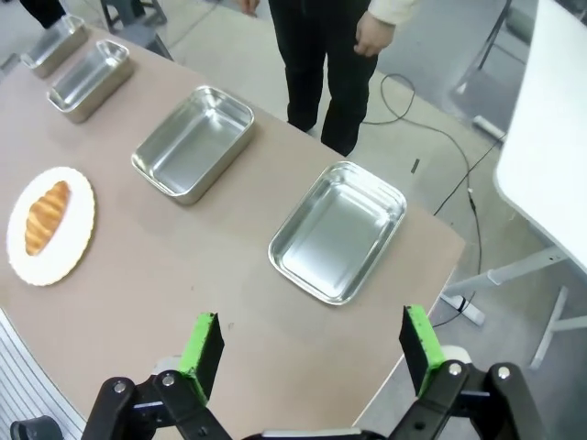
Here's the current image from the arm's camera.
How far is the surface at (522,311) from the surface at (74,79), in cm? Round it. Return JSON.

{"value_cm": 186}

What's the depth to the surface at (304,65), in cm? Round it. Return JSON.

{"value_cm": 108}

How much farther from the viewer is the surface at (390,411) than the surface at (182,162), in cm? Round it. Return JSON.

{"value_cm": 67}

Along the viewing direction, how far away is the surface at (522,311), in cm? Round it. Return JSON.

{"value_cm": 127}

